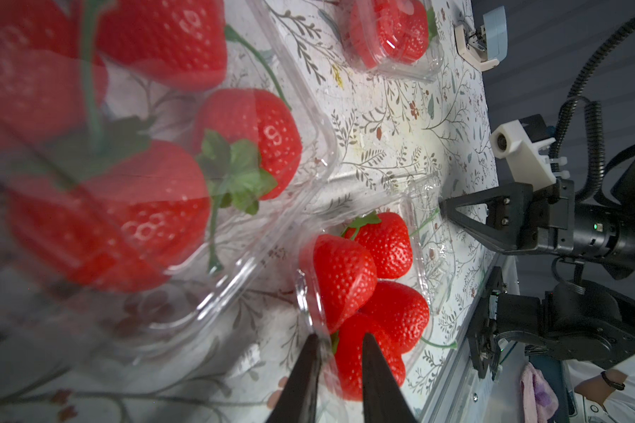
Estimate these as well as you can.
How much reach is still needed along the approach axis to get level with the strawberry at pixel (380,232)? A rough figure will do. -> About 5 cm along the axis.
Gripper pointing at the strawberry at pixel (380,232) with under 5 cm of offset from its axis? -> Yes.
